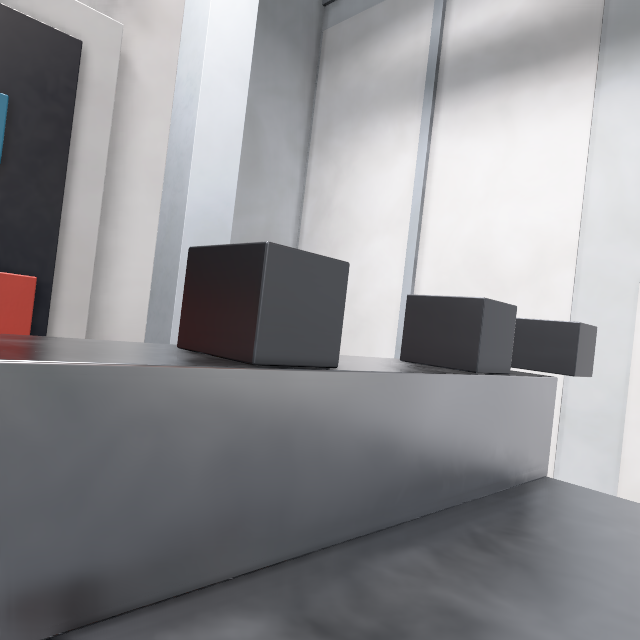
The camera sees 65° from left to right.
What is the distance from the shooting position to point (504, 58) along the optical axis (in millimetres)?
2034

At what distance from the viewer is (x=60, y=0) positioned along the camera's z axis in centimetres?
60.9

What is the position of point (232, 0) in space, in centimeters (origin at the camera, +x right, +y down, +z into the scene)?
(-29.0, -105.7, 164.8)

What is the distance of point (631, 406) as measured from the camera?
1.60 meters

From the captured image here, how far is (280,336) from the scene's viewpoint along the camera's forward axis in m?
0.33

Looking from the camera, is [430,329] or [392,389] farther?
[430,329]

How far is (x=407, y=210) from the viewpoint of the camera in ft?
7.58

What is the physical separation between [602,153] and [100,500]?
197.1 cm

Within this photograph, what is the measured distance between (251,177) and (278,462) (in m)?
2.45

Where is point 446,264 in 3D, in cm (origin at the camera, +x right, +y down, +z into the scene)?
(54.3, -23.8, 213.8)

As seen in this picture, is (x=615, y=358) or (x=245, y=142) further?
(x=245, y=142)

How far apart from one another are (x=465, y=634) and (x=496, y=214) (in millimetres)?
1926

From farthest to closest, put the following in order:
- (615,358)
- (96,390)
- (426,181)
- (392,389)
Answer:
(426,181) → (615,358) → (392,389) → (96,390)

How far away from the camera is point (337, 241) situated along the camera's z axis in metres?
2.62

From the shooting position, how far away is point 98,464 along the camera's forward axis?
0.794 feet

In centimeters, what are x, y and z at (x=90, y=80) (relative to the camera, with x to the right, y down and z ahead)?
(-29.4, -30.7, 63.9)

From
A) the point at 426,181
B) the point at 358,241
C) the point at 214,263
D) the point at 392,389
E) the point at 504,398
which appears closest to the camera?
the point at 214,263

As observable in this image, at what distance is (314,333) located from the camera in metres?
0.35

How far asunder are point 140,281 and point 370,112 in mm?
2116

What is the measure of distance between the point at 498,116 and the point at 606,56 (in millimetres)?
405

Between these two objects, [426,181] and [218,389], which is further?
[426,181]

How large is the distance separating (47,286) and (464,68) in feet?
6.92

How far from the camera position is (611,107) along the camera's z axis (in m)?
1.73
